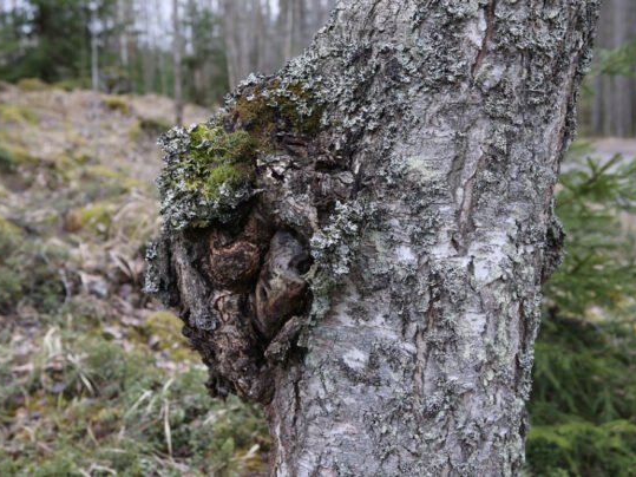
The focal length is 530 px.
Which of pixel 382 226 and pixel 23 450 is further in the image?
pixel 23 450

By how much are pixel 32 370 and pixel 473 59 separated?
10.8 feet

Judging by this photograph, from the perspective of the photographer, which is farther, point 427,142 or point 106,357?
point 106,357

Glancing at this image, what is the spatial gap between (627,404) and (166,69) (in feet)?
84.0

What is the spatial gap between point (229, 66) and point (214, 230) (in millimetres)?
16091

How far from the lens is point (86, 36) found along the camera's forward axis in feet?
50.6

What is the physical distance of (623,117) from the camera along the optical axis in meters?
26.2

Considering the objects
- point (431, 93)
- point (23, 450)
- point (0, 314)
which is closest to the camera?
point (431, 93)

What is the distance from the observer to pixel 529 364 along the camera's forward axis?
52.6 inches

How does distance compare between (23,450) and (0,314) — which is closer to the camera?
(23,450)

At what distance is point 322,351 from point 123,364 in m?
2.58

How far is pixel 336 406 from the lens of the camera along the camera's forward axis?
125cm

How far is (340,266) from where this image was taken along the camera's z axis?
120 cm

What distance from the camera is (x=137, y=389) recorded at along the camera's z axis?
3085mm

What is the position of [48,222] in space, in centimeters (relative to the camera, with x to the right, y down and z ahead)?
(-291, -17, 572)

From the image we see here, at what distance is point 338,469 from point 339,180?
69 centimetres

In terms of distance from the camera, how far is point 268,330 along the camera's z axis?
1.33m

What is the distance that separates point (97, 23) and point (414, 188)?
16.6m

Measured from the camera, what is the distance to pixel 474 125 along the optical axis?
3.92ft

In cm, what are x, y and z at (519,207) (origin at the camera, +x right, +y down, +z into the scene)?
(48, -7, 124)

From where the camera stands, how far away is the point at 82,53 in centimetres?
1571

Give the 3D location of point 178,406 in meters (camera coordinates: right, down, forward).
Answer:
(-0.81, 0.98, 3.07)

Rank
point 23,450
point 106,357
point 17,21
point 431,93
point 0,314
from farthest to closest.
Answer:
point 17,21 > point 0,314 > point 106,357 > point 23,450 > point 431,93
